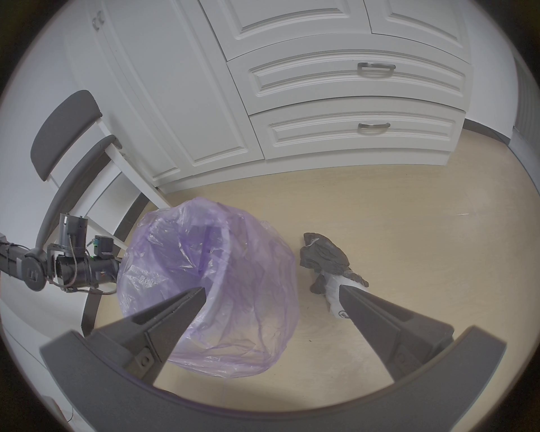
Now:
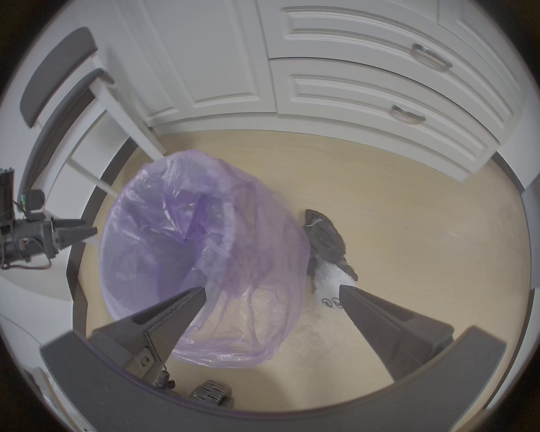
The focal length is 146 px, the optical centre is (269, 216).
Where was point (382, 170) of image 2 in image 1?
[367, 183]
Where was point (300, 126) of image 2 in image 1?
[286, 166]
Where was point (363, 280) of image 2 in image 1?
[376, 286]
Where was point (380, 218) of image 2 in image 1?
[376, 225]
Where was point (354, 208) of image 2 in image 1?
[350, 223]
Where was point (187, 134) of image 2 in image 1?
[190, 190]
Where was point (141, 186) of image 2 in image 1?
[159, 232]
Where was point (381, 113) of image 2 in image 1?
[350, 134]
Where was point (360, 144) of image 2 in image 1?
[342, 167]
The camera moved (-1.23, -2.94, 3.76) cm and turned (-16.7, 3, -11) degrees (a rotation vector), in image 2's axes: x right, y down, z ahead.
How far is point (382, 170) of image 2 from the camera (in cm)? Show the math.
Match in image 1: (367, 183)
Lens distortion: too large to triangulate
Depth: about 38.0 cm
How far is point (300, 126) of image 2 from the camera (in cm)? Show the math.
Match in image 1: (286, 166)
Lens distortion: too large to triangulate
Depth: about 46.4 cm
